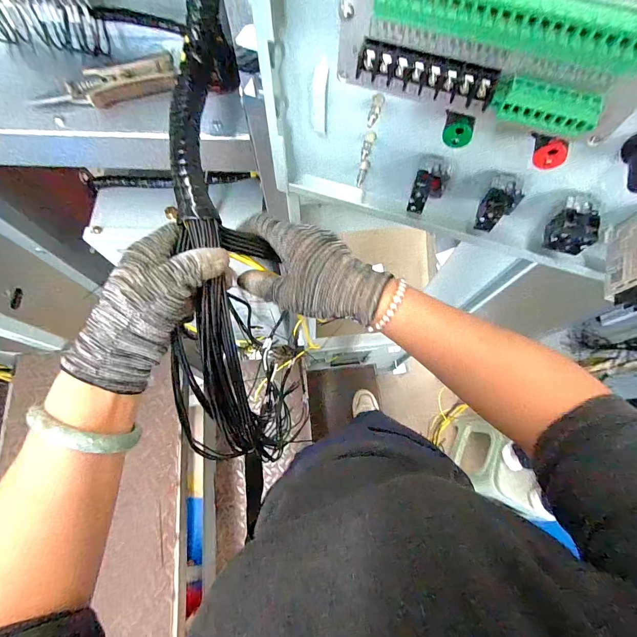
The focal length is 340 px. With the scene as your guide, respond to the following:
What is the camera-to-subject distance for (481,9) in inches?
5.31

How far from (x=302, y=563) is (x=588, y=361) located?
1248 mm

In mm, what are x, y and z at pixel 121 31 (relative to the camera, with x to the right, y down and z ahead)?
(-238, -345, 407)

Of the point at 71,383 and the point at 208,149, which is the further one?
the point at 208,149

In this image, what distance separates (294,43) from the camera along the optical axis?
10.13 inches

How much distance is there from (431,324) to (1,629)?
13.30 inches

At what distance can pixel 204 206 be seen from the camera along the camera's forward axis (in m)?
0.271

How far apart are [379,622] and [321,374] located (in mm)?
1247

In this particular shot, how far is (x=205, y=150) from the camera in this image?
1.546 ft

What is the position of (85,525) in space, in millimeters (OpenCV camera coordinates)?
(-166, 147, 241)

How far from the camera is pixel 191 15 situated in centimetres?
29.9

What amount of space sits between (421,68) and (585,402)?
239 millimetres

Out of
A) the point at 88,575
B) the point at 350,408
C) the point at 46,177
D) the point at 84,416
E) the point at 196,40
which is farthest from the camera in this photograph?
the point at 350,408

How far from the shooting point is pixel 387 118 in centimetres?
30.1

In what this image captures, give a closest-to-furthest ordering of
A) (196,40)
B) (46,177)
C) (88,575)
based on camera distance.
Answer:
1. (88,575)
2. (196,40)
3. (46,177)

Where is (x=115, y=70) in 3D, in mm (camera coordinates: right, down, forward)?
(-228, -278, 379)

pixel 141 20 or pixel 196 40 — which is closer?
pixel 196 40

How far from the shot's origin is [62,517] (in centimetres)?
22.7

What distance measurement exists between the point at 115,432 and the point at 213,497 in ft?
2.890

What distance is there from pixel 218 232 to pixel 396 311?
157 millimetres

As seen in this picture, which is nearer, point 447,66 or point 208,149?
point 447,66

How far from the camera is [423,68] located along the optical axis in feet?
0.544

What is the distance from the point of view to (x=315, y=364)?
1.401 metres
